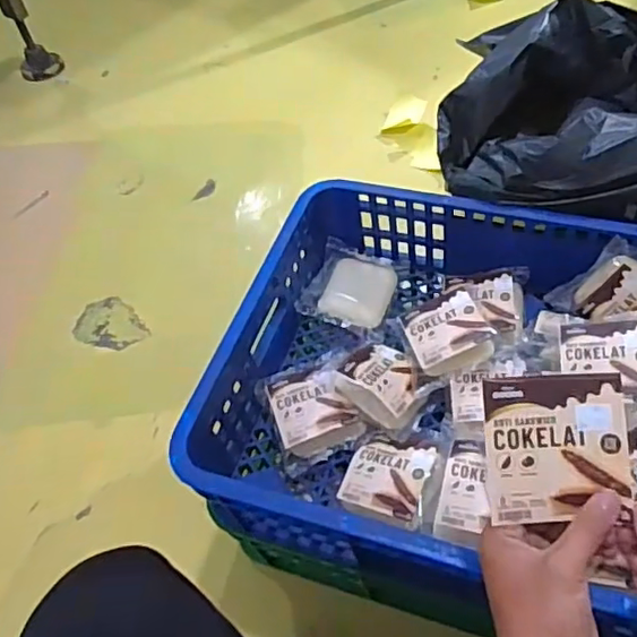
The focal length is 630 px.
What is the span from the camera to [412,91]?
137.7cm

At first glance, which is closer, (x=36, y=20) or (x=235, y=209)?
(x=235, y=209)

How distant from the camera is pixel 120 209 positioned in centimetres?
125.6

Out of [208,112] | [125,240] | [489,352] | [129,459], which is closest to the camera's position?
[489,352]

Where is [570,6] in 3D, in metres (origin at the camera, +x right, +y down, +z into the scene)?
(0.344, -0.426, 0.788)

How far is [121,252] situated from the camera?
120.4cm

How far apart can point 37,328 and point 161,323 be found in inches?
8.17

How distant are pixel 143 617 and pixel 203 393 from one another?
0.236 meters

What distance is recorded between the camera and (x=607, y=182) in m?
0.716

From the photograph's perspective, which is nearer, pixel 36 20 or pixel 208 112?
pixel 208 112

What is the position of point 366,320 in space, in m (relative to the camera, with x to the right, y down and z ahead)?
(0.064, 0.000, 0.836)

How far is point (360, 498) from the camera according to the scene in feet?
2.253

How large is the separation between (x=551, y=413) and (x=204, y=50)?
1448 mm

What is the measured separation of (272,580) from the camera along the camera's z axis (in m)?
0.835

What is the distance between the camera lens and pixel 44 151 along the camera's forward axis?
136.2cm

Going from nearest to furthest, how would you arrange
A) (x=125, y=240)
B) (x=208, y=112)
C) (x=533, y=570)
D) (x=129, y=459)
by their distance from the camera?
(x=533, y=570) → (x=129, y=459) → (x=125, y=240) → (x=208, y=112)

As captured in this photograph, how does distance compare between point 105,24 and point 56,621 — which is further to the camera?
point 105,24

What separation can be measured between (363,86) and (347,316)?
30.80 inches

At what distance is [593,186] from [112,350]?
767mm

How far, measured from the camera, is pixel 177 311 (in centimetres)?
110.6

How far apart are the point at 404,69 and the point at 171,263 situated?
726 millimetres

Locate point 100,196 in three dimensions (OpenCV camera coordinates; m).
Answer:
(-0.428, -0.247, 1.280)

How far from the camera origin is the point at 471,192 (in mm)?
782
